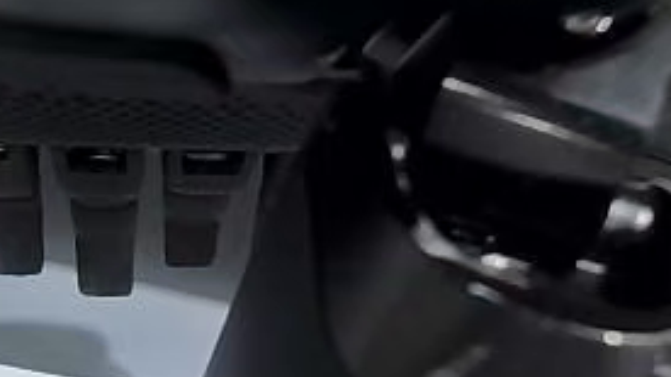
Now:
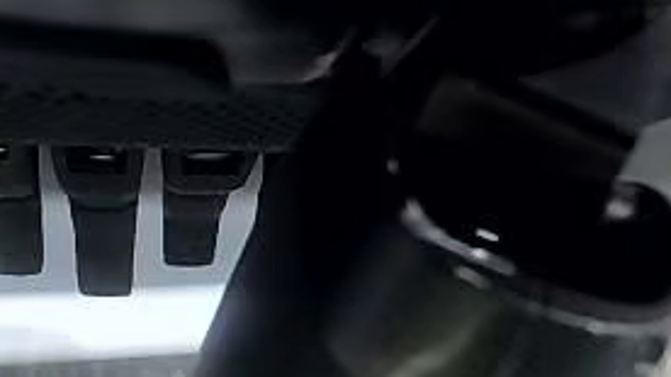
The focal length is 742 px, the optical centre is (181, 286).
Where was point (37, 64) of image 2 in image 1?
on the gripper
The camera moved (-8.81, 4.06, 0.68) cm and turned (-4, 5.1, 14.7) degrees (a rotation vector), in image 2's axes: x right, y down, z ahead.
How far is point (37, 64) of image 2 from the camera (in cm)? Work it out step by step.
Match in image 1: it moves with the camera, so can't triangulate
Depth by eye ≈ 6.3 cm
